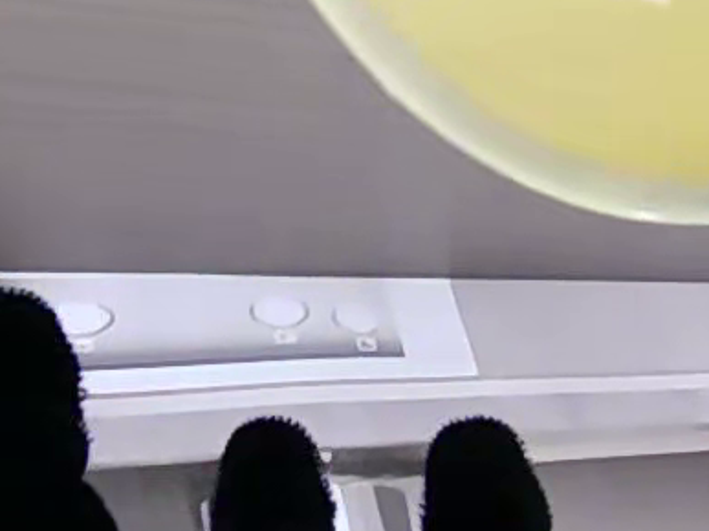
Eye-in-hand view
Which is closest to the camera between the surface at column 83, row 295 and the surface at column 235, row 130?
surface at column 235, row 130
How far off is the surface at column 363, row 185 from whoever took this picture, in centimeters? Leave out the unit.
40.3
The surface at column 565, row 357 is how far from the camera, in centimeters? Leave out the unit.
56.8
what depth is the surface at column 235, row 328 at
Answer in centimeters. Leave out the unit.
49.3
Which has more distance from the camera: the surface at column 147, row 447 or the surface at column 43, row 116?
surface at column 147, row 447
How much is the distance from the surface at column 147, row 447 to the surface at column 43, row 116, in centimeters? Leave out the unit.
18.7
